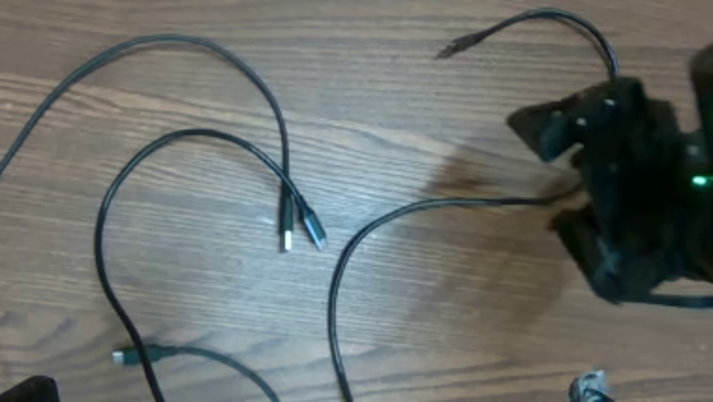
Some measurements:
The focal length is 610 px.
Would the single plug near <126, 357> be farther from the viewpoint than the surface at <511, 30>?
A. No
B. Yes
A. No
